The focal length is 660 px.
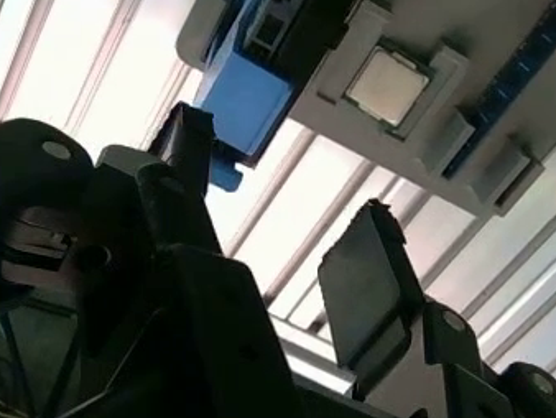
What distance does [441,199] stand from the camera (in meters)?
0.397

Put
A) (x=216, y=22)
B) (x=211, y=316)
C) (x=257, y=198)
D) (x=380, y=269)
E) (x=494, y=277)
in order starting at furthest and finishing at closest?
(x=494, y=277) > (x=257, y=198) > (x=216, y=22) > (x=380, y=269) > (x=211, y=316)

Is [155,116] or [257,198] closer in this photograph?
[155,116]

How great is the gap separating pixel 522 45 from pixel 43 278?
303mm

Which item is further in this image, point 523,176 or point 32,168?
point 523,176

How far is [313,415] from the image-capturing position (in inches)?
3.44

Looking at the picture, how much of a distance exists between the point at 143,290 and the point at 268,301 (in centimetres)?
34.7

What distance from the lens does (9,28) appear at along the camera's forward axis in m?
0.344

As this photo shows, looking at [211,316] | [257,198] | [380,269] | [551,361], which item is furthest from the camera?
[551,361]

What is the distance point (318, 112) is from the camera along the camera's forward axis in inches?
14.11

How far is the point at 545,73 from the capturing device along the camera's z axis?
1.149 feet

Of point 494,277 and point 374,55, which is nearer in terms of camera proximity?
point 374,55

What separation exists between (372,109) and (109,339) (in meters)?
0.271

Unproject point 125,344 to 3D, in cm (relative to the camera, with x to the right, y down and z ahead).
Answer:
(-2.2, 2.0, 9.4)

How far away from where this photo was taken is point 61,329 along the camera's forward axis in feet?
4.833

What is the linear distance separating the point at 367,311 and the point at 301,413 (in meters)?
0.059

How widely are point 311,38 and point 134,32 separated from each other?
0.596 ft

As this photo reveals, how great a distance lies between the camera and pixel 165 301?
0.286ft

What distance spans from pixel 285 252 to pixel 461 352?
0.998ft

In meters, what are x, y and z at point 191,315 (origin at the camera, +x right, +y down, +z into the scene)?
(-0.011, 0.013, 0.081)

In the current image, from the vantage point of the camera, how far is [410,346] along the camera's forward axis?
0.378 ft

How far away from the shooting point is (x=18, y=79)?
0.358 m

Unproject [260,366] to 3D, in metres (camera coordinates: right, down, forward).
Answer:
(-0.002, 0.019, 0.078)
